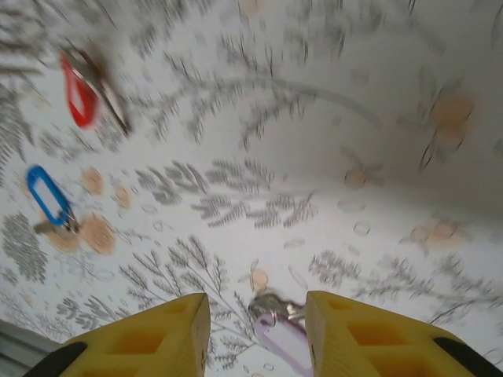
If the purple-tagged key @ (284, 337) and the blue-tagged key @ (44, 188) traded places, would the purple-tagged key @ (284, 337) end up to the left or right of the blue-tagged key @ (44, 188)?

left

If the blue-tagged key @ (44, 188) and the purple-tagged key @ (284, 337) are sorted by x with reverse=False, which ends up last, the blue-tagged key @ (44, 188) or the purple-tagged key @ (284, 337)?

the purple-tagged key

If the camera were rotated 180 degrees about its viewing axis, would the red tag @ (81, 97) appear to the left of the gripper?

no

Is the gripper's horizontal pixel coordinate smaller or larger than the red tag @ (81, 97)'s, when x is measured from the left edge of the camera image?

larger

